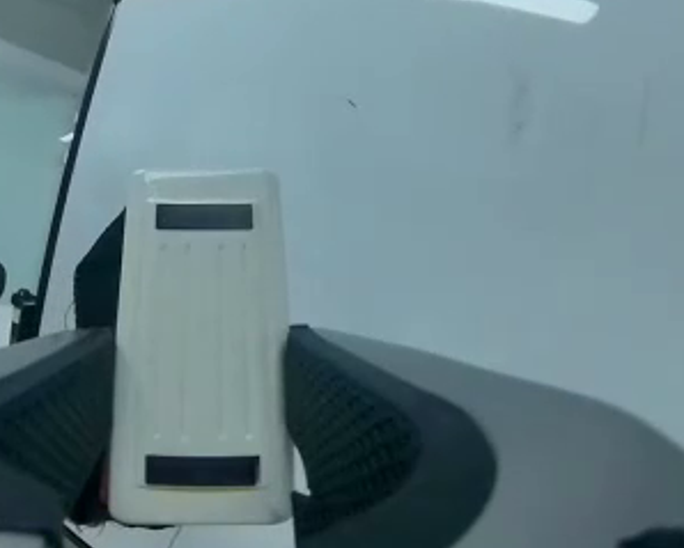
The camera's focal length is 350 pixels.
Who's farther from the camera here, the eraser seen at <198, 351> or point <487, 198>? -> Point <487, 198> lies farther out.
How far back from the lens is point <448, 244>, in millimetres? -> Looks like 317 mm.
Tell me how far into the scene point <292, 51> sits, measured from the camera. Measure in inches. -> Around 13.2 in.
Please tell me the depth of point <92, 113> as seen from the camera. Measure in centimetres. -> I'd estimate 38.7 cm.
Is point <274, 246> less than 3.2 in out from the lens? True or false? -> False
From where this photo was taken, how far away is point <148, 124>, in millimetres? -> Point <148, 124> sits about 368 mm away.
